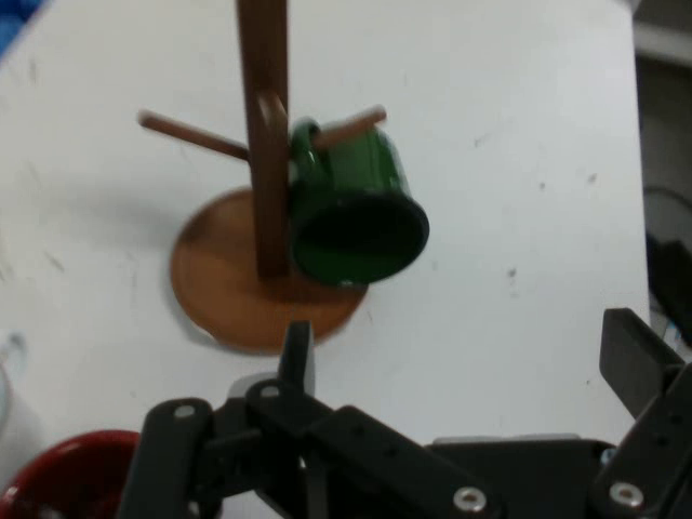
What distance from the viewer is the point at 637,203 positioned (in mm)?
565

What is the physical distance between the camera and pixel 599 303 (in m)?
0.50

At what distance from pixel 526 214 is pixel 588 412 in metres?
0.17

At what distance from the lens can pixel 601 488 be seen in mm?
95

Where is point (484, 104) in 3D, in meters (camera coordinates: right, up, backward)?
(0.131, 0.146, -0.622)

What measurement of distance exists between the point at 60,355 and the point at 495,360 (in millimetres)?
299

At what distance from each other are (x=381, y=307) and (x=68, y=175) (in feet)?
0.89

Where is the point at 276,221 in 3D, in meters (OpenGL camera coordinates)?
(-0.045, 0.024, -0.417)

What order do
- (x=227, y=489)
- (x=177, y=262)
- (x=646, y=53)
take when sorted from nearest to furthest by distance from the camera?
(x=227, y=489), (x=177, y=262), (x=646, y=53)

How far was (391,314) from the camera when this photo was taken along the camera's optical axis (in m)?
0.48

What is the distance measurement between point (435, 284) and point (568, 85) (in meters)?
0.28

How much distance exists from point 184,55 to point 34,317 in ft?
0.95

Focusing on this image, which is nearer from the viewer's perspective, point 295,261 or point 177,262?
point 295,261

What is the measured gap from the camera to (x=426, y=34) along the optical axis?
0.68 meters

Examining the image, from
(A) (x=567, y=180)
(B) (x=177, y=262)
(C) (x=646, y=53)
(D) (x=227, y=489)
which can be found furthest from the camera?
(C) (x=646, y=53)

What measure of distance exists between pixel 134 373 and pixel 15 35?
1.358 ft

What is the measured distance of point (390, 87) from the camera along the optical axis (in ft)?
2.05

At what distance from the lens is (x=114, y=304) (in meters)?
0.46

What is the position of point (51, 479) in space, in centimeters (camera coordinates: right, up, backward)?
(-14.8, -11.1, -33.1)

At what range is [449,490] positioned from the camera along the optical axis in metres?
0.10

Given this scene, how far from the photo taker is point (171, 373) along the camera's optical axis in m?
0.44

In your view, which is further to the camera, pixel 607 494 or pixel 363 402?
pixel 363 402
